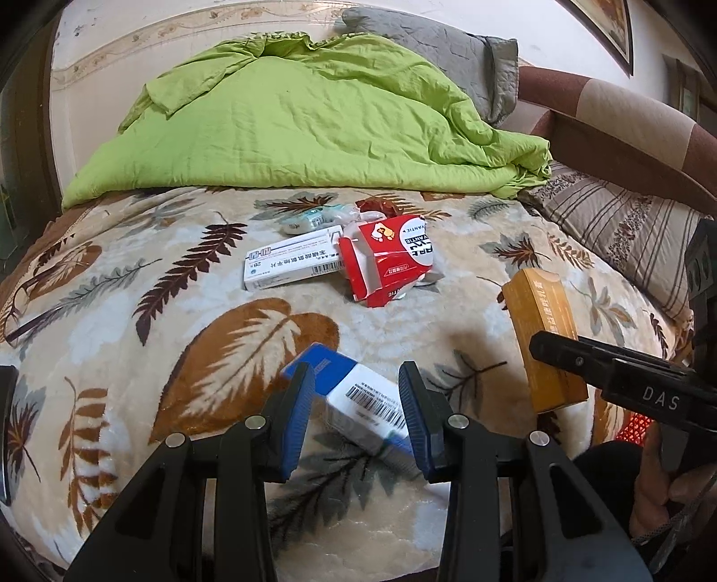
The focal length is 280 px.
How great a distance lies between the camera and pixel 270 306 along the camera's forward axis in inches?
9.72

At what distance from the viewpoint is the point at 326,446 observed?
15.5cm

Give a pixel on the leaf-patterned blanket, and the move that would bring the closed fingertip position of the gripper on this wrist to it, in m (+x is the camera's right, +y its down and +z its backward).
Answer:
(179,291), offset (-0.182, -0.041, -0.110)

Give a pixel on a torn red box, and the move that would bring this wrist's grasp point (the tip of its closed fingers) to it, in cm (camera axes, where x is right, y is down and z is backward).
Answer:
(390, 260), offset (3.0, -7.0, -12.4)

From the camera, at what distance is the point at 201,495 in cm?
5.4

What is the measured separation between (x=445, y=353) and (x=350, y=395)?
0.360 feet

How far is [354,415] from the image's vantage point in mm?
137

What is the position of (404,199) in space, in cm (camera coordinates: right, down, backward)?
(9.1, -19.0, -50.6)

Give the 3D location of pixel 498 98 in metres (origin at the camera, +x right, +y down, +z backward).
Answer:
(0.503, -0.710, -0.693)

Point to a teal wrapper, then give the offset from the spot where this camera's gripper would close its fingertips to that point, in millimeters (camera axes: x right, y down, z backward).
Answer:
[309, 220], offset (-58, -129, -191)

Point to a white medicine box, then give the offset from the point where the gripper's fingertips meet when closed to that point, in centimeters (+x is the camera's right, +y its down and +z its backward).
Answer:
[291, 264], offset (-6.5, -6.8, -13.6)

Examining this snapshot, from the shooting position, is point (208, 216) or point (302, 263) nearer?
point (302, 263)

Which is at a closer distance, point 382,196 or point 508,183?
point 382,196

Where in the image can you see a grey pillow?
[439, 45]

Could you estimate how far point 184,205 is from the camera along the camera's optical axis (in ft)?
1.340

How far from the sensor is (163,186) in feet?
1.407

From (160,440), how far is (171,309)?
0.131 m

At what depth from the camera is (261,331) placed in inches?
8.72

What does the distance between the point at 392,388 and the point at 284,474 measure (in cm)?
9.7

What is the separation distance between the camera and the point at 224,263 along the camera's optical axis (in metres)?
0.290

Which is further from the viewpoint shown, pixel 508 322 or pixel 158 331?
pixel 508 322

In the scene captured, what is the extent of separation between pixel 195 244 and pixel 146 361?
181mm

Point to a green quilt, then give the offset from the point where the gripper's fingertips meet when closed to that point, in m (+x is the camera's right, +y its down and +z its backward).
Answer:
[291, 121], offset (-0.144, -0.421, -0.371)
